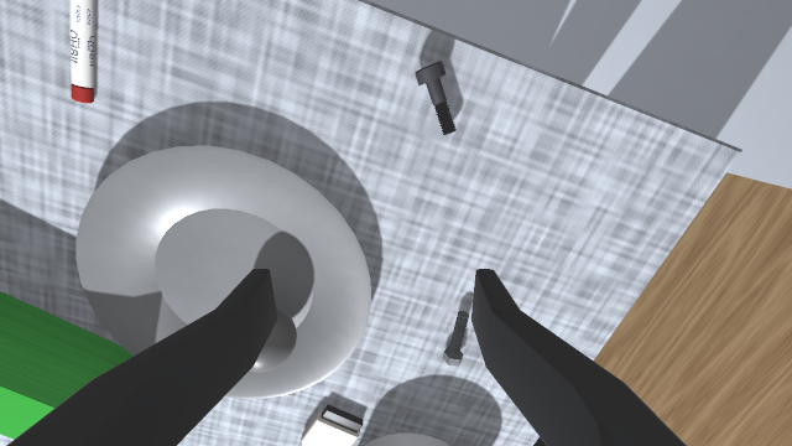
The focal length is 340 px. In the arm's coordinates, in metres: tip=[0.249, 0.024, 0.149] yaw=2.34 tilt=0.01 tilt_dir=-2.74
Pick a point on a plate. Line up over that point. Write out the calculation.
Plate: at (207, 242)
Spot straight below the gripper: (382, 215)
Gap right in the picture: about -0.112 m
Gap up in the picture: about -0.015 m
Picture right, in the arm's axes = (cos(yaw), sin(yaw)) = (cos(2.34), sin(2.34)) = (-0.696, 0.718)
Picture up, in the arm's axes = (-sin(yaw), cos(yaw)) = (-0.718, -0.696)
Move = gap right * picture right + gap up * picture up = -0.112 * (-0.696, 0.718) + (-0.015) * (-0.718, -0.696) = (0.089, -0.070) m
Goal = tip + move = (0.249, 0.024) + (0.089, -0.070) = (0.338, -0.046) m
Length of the move = sqrt(0.089^2 + (-0.070)^2) = 0.113 m
Lined up before the move (within 0.02 m)? 0.113 >= 0.02, so no
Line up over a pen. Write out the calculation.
Pen: at (82, 50)
Spot straight below the gripper: (382, 215)
Gap right in the picture: about -0.151 m
Gap up in the picture: about 0.094 m
Picture right, in the arm's axes = (cos(yaw), sin(yaw)) = (cos(2.34), sin(2.34)) = (-0.696, 0.718)
Picture up, in the arm's axes = (-sin(yaw), cos(yaw)) = (-0.718, -0.696)
Move = gap right * picture right + gap up * picture up = -0.151 * (-0.696, 0.718) + 0.094 * (-0.718, -0.696) = (0.038, -0.174) m
Goal = tip + move = (0.249, 0.024) + (0.038, -0.174) = (0.287, -0.150) m
Length of the move = sqrt(0.038^2 + (-0.174)^2) = 0.178 m
Lined up before the move (within 0.02 m)? 0.178 >= 0.02, so no
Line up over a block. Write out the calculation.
Block: at (45, 363)
Spot straight below the gripper: (382, 215)
Gap right in the picture: about -0.217 m
Gap up in the picture: about -0.088 m
Picture right, in the arm's axes = (cos(yaw), sin(yaw)) = (cos(2.34), sin(2.34)) = (-0.696, 0.718)
Picture up, in the arm's axes = (-sin(yaw), cos(yaw)) = (-0.718, -0.696)
Move = gap right * picture right + gap up * picture up = -0.217 * (-0.696, 0.718) + (-0.088) * (-0.718, -0.696) = (0.214, -0.095) m
Goal = tip + move = (0.249, 0.024) + (0.214, -0.095) = (0.463, -0.071) m
Length of the move = sqrt(0.214^2 + (-0.095)^2) = 0.234 m
Lined up before the move (within 0.02 m)? 0.234 >= 0.02, so no
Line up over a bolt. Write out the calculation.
Bolt: at (437, 94)
Spot straight below the gripper: (382, 215)
Gap right in the picture: about 0.031 m
Gap up in the picture: about 0.072 m
Picture right, in the arm's axes = (cos(yaw), sin(yaw)) = (cos(2.34), sin(2.34)) = (-0.696, 0.718)
Picture up, in the arm's axes = (-sin(yaw), cos(yaw)) = (-0.718, -0.696)
Move = gap right * picture right + gap up * picture up = 0.031 * (-0.696, 0.718) + 0.072 * (-0.718, -0.696) = (-0.073, -0.028) m
Goal = tip + move = (0.249, 0.024) + (-0.073, -0.028) = (0.176, -0.004) m
Length of the move = sqrt((-0.073)^2 + (-0.028)^2) = 0.078 m
Lined up before the move (within 0.02 m)? 0.078 >= 0.02, so no
